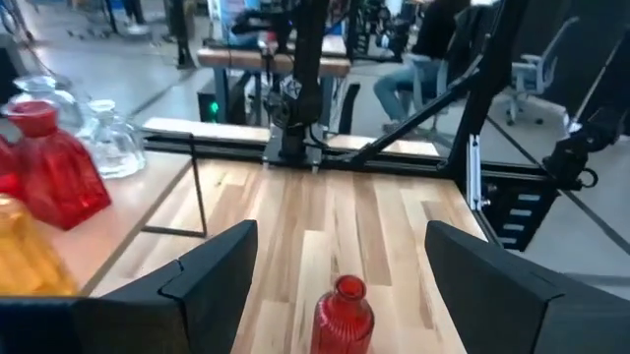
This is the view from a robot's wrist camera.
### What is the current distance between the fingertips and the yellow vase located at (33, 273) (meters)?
0.213 m

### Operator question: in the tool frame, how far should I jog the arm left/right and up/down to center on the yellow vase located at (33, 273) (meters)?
left: 0.189 m / down: 0.069 m

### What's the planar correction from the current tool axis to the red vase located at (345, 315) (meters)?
right: 0.015 m / down: 0.161 m

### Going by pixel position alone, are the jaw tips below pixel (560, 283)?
no

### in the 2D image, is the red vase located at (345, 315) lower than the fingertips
yes

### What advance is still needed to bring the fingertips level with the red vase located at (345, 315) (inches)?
5.3 in

